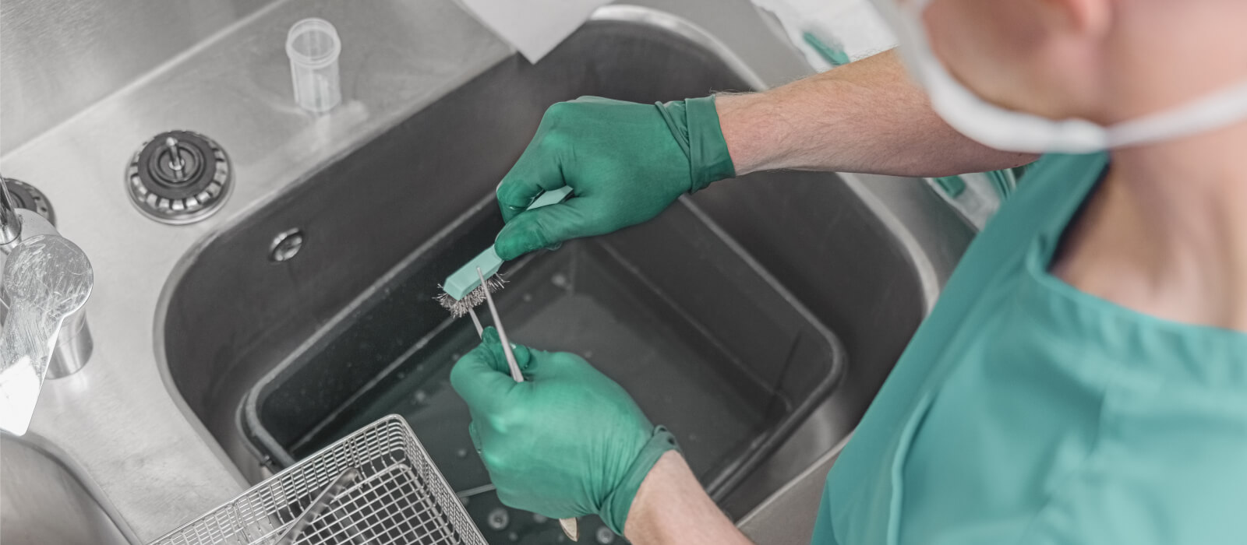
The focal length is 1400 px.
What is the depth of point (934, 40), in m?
0.657
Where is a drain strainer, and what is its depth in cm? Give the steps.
Location: (178, 177)
Edges: (126, 184), (230, 170)
Size in the image = √((230 − 126)² + (184 − 170)²) = 105 px
Actual size ≈ 7.5 cm
Distance = focal length × actual size / size in the image = 1400 × 7.5 / 105 = 100.0 cm
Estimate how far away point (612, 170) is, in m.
0.973
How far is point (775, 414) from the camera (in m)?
1.240
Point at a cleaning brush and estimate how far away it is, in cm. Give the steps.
Location: (489, 265)
Edges: (448, 309), (565, 185)
Size in the image = √((565 − 448)² + (309 − 185)²) = 170 px
Actual size ≈ 11.6 cm
Distance = focal length × actual size / size in the image = 1400 × 11.6 / 170 = 95.5 cm
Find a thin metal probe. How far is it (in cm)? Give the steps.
Location: (502, 332)
Edges: (478, 266), (519, 381)
Size in the image = √((519 − 478)² + (381 − 266)²) = 122 px
Actual size ≈ 8.1 cm
Distance = focal length × actual size / size in the image = 1400 × 8.1 / 122 = 93.0 cm
